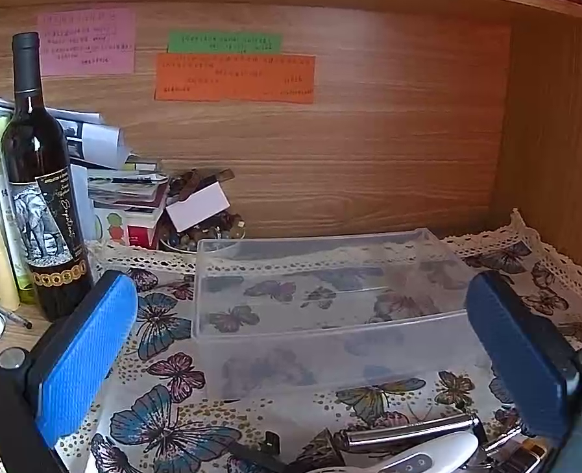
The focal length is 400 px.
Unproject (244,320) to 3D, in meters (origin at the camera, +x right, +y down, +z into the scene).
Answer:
(-0.048, 0.087, 0.404)

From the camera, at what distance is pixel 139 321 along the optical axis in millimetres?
376

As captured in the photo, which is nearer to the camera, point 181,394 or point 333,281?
point 181,394

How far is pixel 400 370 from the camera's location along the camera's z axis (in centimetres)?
32.3

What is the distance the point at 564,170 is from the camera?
43.2 cm

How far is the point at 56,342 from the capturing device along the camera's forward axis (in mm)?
79

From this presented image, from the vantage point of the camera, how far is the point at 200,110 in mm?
485

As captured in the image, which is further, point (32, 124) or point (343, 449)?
point (32, 124)

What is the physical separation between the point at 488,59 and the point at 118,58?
53.5 cm

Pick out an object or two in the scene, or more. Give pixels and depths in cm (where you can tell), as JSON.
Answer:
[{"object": "clear plastic box", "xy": [335, 300]}, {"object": "wine bottle", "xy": [43, 196], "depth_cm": 31.1}, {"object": "dark gold-trimmed lighter", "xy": [504, 472], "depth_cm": 21.5}, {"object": "silver metal rod", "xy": [407, 433], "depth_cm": 26.4}]

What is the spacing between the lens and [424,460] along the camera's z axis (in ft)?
0.764

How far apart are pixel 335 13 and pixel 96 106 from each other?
33.9cm

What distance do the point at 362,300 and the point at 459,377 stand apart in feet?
0.496

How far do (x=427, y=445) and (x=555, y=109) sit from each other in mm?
449

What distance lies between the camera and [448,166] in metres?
0.575

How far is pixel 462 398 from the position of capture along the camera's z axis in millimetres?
303

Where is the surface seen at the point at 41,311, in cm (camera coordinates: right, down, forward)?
(-28.1, 9.8, 38.5)
